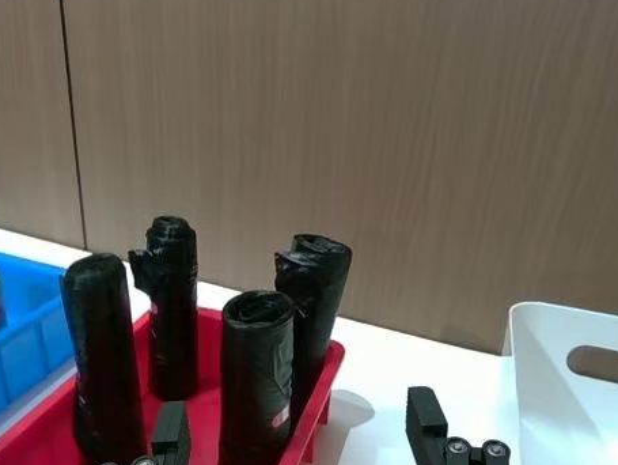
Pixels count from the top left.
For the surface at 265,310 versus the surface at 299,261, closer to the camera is the surface at 265,310.
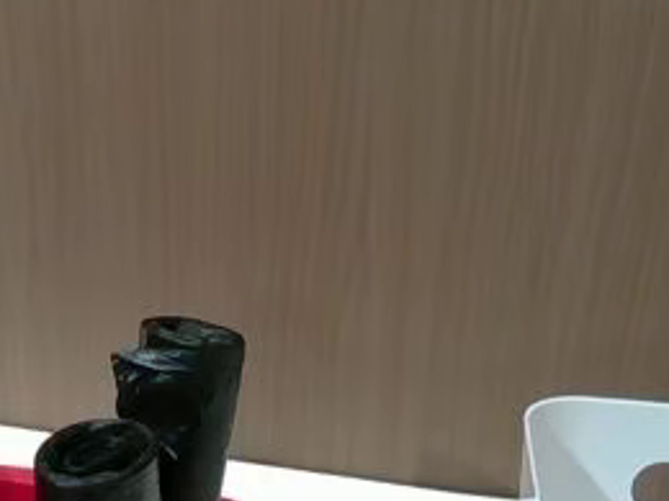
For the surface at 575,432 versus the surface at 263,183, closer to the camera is the surface at 575,432.
